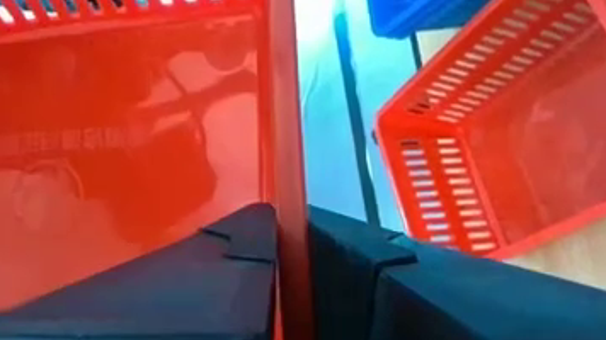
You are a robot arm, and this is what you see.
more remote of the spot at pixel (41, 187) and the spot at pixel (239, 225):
the spot at pixel (41, 187)
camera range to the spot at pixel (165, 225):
17.8 cm
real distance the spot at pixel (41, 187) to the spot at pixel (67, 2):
6.6 cm
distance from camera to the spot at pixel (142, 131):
18.5 cm
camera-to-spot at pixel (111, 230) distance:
17.9 cm
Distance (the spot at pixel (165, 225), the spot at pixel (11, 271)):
5.6 cm
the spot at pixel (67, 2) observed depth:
18.3 cm
